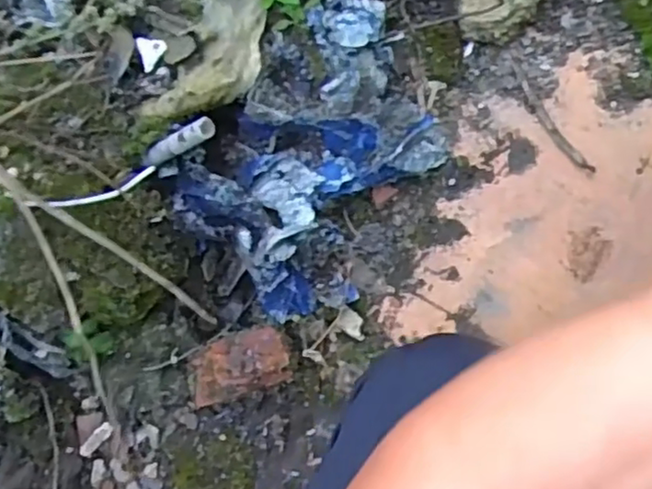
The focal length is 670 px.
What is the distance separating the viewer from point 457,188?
684 mm

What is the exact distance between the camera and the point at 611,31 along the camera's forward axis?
685mm

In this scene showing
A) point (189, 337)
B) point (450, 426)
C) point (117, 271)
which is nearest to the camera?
point (450, 426)

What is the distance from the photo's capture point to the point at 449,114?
695 millimetres

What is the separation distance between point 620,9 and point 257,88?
37.9 cm

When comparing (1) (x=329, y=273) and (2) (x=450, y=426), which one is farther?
(1) (x=329, y=273)

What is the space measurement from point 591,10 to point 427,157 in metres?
0.232

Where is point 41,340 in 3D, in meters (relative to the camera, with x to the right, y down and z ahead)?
(-0.277, 0.094, 0.653)

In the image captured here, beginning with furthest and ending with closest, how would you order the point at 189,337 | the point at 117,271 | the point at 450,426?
the point at 189,337
the point at 117,271
the point at 450,426

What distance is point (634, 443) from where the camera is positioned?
0.782 feet

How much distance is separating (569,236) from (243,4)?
0.394 m

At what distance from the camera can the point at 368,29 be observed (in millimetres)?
673

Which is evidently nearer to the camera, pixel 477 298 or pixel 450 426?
pixel 450 426

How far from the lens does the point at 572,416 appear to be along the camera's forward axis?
24.3 cm

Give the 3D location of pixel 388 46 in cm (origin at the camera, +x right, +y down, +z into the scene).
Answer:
(6.5, -20.6, 69.4)

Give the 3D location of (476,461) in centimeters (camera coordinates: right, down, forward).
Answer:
(5.4, 7.8, 23.9)

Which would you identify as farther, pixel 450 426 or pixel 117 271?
pixel 117 271

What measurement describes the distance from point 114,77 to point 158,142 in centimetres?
7.8

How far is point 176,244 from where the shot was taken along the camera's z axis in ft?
2.132

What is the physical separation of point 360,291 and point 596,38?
1.165ft

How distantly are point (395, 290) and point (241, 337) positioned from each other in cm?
16.2

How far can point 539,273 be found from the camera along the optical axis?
65.9 centimetres

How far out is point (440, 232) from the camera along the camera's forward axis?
684 millimetres
